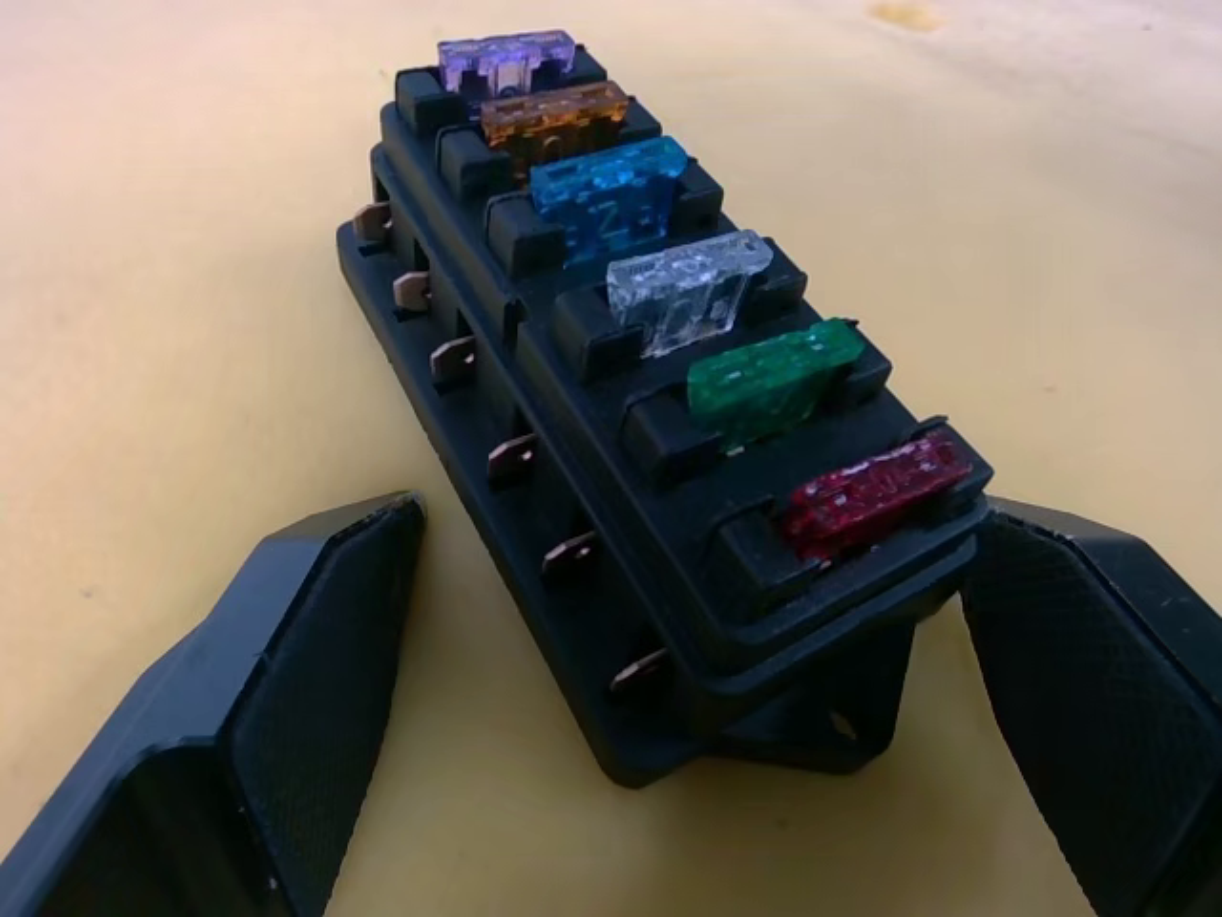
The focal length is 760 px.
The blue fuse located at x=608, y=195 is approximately 12 millimetres in width.
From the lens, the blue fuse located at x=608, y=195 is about 92 millimetres away.
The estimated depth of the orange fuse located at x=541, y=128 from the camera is 100 millimetres.
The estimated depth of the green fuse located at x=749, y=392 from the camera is 76 millimetres.
